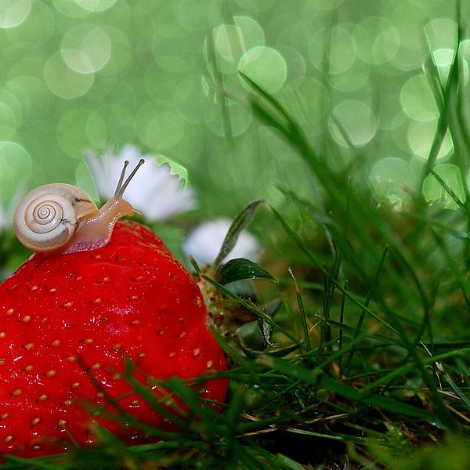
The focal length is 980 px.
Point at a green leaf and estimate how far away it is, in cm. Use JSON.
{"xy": [236, 230], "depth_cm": 12.7}
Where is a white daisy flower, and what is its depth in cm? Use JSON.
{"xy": [145, 186], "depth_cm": 15.8}
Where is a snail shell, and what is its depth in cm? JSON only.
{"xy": [51, 215], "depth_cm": 12.1}
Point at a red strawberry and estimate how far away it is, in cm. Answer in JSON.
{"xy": [72, 345], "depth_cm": 11.6}
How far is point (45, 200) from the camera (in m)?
0.122
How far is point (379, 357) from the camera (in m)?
0.139
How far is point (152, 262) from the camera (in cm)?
12.3
